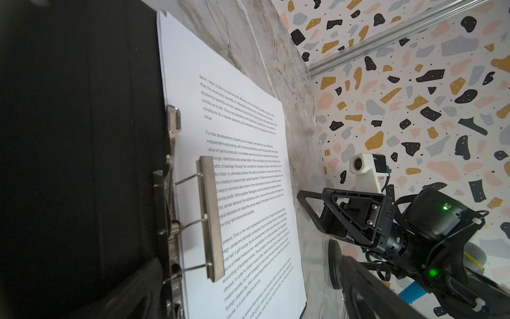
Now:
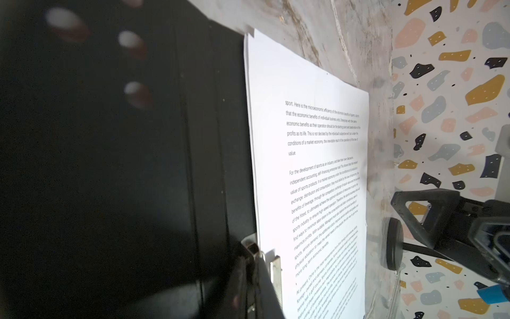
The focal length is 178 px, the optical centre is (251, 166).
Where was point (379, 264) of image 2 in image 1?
[323, 280]
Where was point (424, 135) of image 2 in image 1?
[345, 171]
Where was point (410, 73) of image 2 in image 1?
[329, 127]
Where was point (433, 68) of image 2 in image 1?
[342, 124]
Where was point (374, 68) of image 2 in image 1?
[301, 116]
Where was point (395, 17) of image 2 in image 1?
[314, 90]
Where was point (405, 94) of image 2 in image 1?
[328, 141]
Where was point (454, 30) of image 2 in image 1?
[350, 102]
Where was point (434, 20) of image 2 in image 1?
[338, 94]
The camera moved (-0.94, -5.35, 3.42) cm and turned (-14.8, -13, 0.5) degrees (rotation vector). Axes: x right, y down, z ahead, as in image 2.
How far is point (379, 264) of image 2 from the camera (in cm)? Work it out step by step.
In image 1: (323, 280)
Lens distortion: small, but non-square pixels can throw off triangulation
Depth ≈ 35.0 cm
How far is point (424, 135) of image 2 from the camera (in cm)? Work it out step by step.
In image 1: (345, 171)
Lens distortion: small
Corrected for the turn = (345, 171) rotated by (14.8, 13, -0.5) degrees = (409, 120)
Shift in x = 409 - 424 = -15 px
Pixels from centre = 409 - 251 = 158 px
Depth = (focal length × move right - pixels from centre × move ahead) / shift = (178 × (-0.94) - 158 × 3.42) / (-15) = (-167.32 - 540.36) / (-15) = -707.68 / (-15) = 47.2 cm
